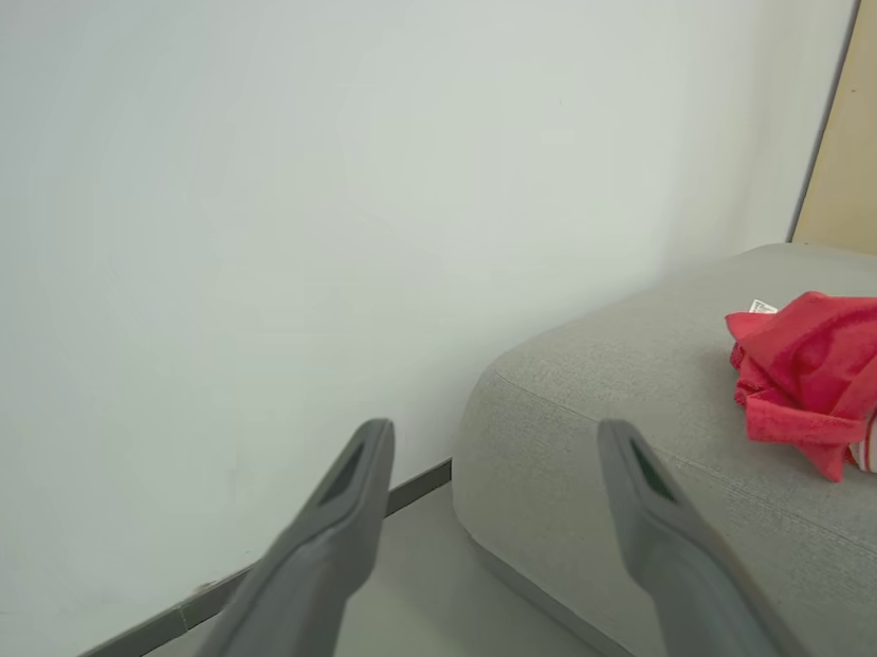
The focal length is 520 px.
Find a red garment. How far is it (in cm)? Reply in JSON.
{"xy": [861, 368], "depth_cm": 41.1}
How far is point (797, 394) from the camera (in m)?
0.463
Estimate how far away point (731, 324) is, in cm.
54.6
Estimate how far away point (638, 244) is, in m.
1.189
